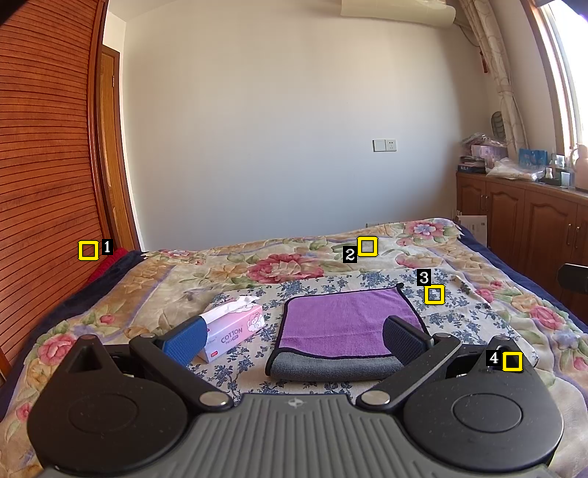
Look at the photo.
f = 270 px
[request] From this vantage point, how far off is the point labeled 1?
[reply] 81.7 centimeters
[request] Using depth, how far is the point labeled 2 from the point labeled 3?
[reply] 46.2 centimeters
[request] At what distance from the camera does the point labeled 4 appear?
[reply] 6.9 centimeters
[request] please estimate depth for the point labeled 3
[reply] 61.5 centimeters
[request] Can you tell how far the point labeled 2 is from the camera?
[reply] 105.4 centimeters
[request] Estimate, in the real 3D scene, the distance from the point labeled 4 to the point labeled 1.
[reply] 114.9 centimeters
